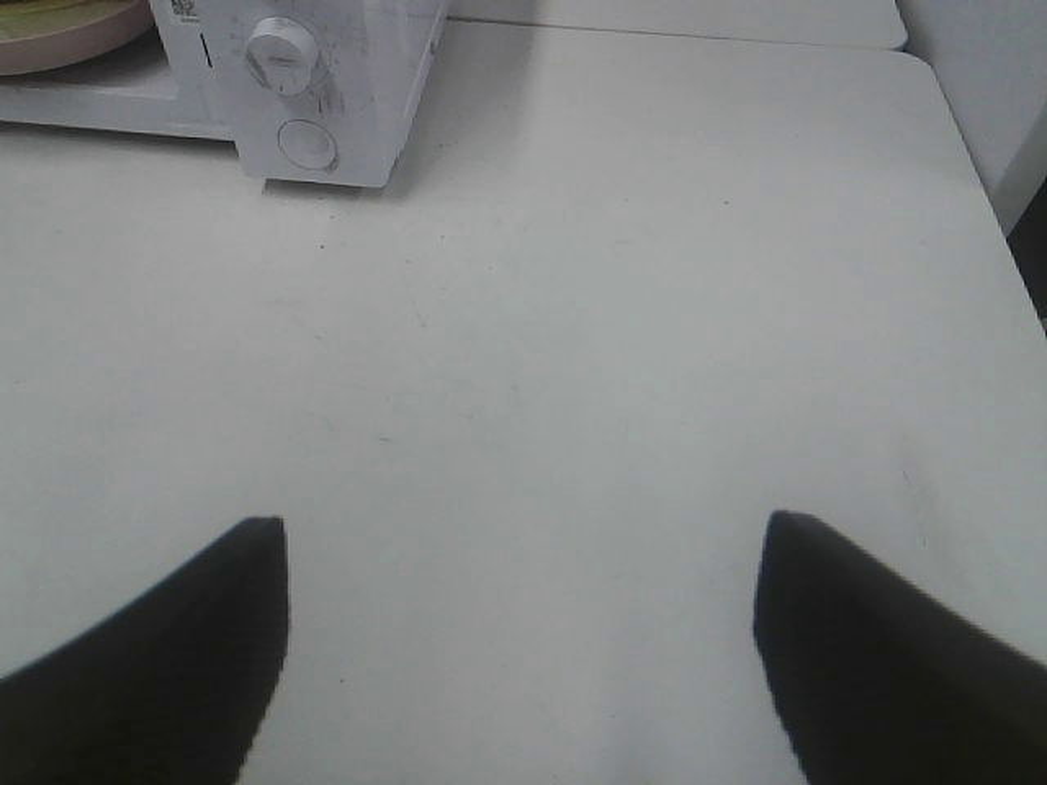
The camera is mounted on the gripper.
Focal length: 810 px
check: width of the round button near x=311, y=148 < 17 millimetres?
no
